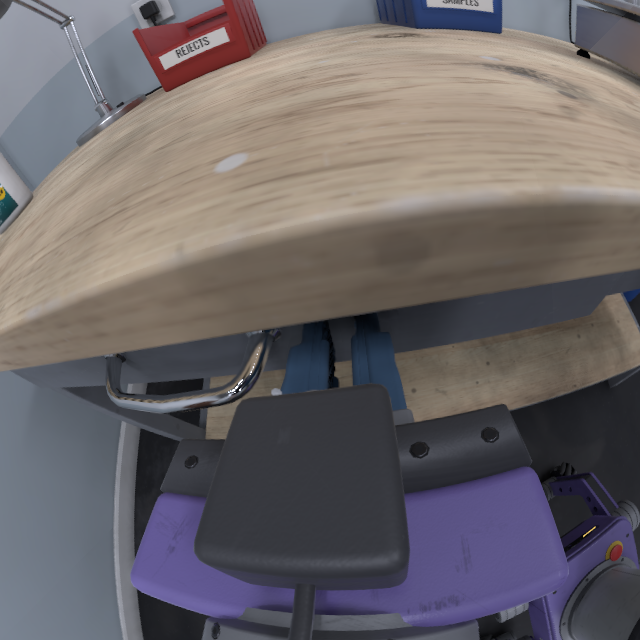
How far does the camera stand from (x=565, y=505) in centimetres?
55.5

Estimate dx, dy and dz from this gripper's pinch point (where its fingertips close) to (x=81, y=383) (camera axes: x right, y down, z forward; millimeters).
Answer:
(-277, 66, 91)

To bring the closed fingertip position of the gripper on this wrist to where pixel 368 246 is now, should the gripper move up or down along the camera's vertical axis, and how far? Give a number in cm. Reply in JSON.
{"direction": "up", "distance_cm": 2.0}

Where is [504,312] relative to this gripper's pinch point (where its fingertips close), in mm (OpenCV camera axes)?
(105, -9, 7)

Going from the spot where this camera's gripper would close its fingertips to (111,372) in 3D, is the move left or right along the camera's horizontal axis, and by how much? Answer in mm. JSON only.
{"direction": "left", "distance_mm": 162}

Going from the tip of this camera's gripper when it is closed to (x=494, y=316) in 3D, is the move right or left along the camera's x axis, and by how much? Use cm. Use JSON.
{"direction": "right", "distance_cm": 9.9}

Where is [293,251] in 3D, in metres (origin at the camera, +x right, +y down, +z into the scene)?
(-0.005, -0.014, 0.060)

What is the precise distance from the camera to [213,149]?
89mm

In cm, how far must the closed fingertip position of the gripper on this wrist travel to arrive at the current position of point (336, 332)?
1.7

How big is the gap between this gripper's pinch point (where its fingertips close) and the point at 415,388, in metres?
0.555

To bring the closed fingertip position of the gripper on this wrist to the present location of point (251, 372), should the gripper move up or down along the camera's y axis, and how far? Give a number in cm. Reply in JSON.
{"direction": "down", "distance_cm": 2.3}

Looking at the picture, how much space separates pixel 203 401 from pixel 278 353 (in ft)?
0.204

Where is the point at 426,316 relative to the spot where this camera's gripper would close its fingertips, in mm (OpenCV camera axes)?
(49, -7, 6)

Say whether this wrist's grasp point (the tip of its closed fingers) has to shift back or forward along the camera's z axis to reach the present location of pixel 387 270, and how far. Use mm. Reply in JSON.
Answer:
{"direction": "back", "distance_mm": 91}

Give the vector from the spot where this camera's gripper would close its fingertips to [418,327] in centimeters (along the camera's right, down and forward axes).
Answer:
(4.7, 0.0, 1.6)

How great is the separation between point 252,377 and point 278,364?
0.193ft

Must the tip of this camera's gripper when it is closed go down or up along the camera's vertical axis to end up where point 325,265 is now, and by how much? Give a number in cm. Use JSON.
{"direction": "up", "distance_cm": 1.7}

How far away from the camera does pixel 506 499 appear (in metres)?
0.044

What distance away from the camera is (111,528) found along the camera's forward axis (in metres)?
0.700

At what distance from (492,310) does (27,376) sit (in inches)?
19.37
